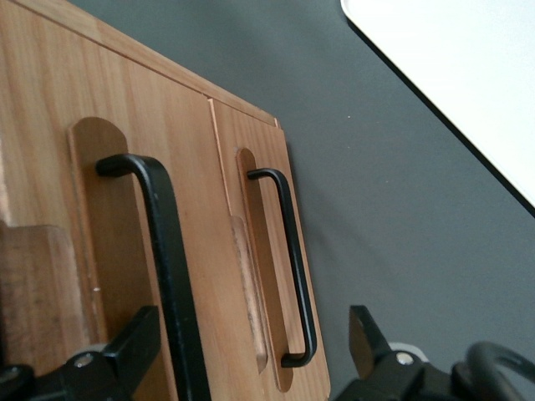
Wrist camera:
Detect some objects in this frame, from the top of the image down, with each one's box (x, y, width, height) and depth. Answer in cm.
wooden cabinet: [0, 0, 329, 401], 12.7 cm
white board: [341, 0, 194, 206], 31.7 cm

